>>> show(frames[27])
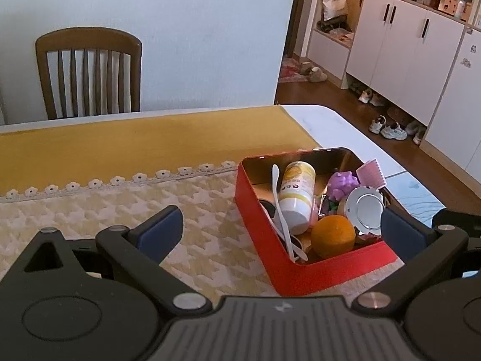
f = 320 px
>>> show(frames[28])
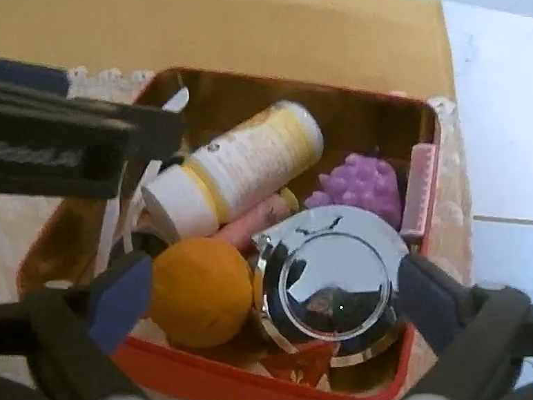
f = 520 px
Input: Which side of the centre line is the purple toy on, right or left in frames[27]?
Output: Right
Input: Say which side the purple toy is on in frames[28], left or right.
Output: Right
